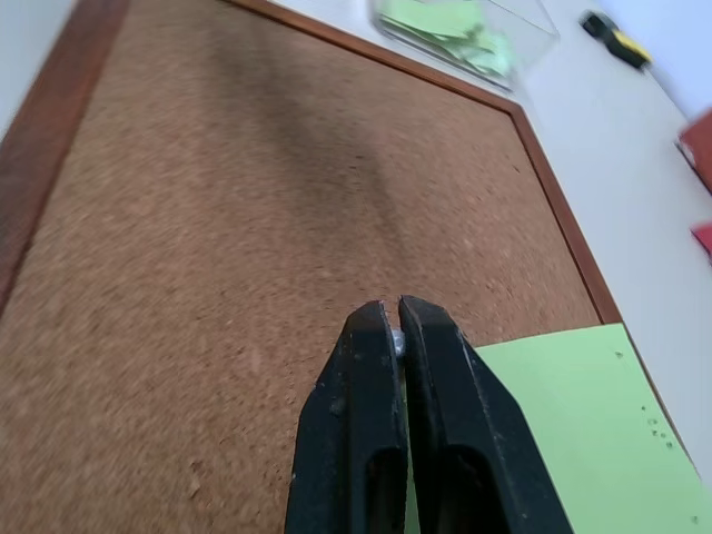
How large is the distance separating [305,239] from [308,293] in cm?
2.5

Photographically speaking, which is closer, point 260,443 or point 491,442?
point 491,442

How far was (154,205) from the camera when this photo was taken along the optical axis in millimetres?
156

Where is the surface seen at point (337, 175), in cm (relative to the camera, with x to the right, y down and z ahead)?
(-0.6, -4.4, 20.8)

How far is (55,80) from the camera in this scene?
0.540 ft

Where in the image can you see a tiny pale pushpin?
(398, 344)

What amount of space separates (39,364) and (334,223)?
0.378 ft

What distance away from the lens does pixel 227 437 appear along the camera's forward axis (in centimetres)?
12.6

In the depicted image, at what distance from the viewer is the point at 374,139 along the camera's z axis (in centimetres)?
23.6

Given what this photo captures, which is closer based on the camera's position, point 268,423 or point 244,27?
point 268,423

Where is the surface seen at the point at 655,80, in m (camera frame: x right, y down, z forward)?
(0.485, -0.296, 0.687)

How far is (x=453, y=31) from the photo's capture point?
0.359m

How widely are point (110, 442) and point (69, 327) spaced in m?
0.035

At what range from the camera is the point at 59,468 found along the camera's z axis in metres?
0.106

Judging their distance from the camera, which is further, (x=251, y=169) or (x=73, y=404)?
(x=251, y=169)

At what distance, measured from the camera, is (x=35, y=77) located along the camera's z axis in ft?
0.540

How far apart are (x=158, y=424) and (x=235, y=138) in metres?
0.123

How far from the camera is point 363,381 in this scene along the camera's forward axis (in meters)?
0.068
